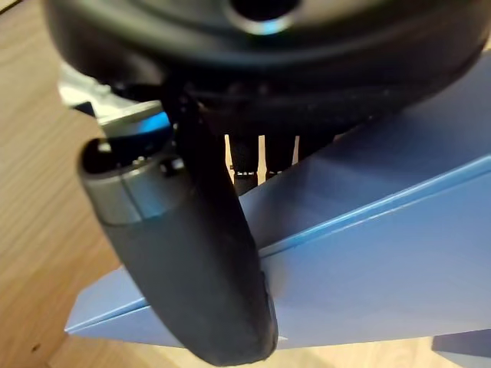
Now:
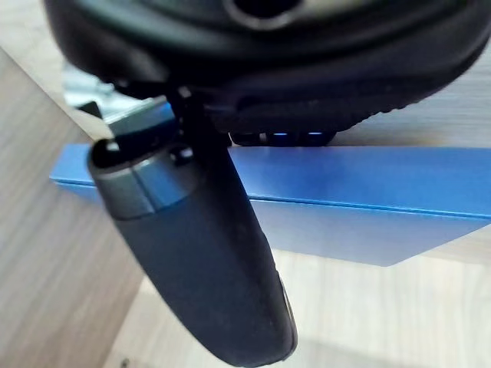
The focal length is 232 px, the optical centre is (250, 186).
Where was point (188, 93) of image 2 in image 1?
on the gripper
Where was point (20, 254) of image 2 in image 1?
[73, 198]
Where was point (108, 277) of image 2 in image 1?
hidden
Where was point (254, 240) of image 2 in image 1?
on the gripper
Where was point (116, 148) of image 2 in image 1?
on the gripper
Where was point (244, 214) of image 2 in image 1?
on the gripper
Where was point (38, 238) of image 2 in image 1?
hidden
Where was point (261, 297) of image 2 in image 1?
on the gripper
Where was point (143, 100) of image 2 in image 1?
moved
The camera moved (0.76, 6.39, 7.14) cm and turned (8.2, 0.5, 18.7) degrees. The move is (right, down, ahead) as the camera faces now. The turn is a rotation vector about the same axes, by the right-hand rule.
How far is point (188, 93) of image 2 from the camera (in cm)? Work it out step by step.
Same point in image 1: it moves with the camera, so can't triangulate
Depth by eye ≈ 5.1 cm
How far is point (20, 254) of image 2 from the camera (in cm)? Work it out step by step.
Same point in image 1: (73, 198)
Lens distortion: small
Without the rotation = (73, 198) rotated by (-8.2, -0.5, -18.7) degrees = (83, 291)
Disparity in x = 83 - 20 = 63 px
Pixels from centre = 83 - 250 = -167 px
Depth = (focal length * move right - pixels from centre * move ahead) / disparity = (232 * 0.76 - (-167) * 7.14) / 63 = (176.32 - (-1192.38)) / 63 = 1368.7 / 63 = 21.7 cm
